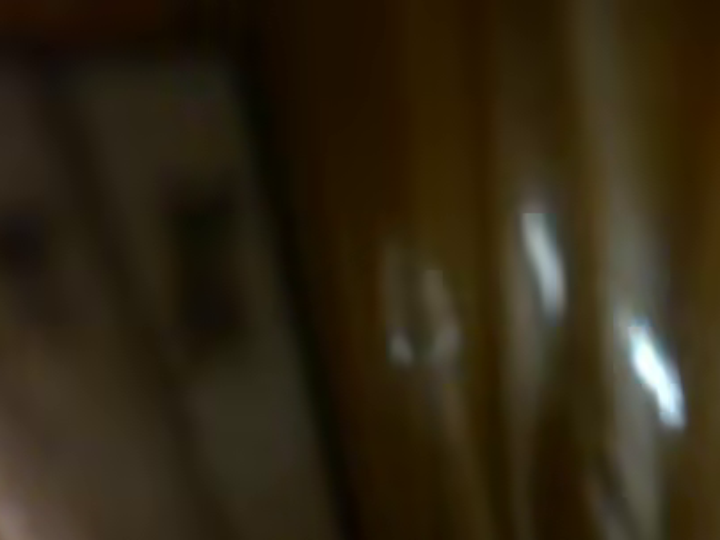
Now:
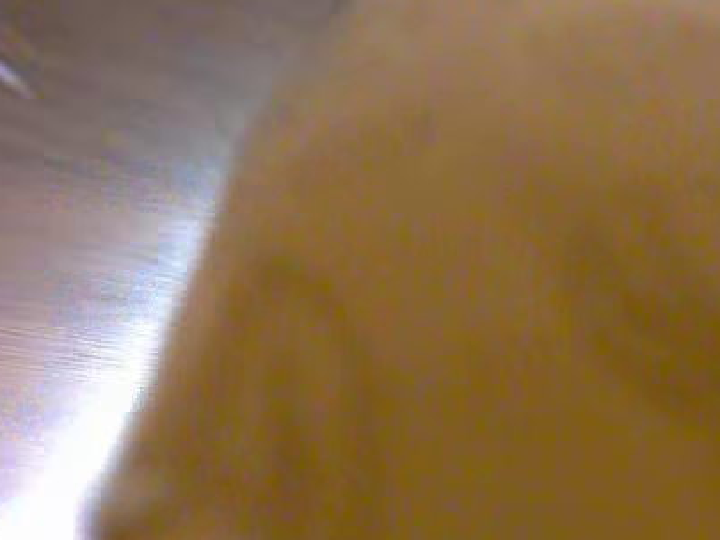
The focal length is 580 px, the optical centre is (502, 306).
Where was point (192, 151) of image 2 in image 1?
out of view
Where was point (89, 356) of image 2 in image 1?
out of view
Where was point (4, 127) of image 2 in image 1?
out of view
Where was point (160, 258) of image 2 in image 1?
out of view
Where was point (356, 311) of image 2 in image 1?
out of view
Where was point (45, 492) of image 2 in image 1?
out of view
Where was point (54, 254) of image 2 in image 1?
out of view
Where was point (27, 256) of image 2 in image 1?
out of view
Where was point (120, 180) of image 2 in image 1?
out of view
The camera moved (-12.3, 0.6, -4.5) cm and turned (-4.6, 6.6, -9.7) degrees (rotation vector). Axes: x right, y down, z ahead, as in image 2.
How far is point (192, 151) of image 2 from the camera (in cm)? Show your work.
Match in image 1: out of view, so can't triangulate
Depth by eye ~ 11.7 cm
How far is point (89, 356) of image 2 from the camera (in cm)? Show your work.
Match in image 1: out of view, so can't triangulate
Depth by eye ~ 15.6 cm
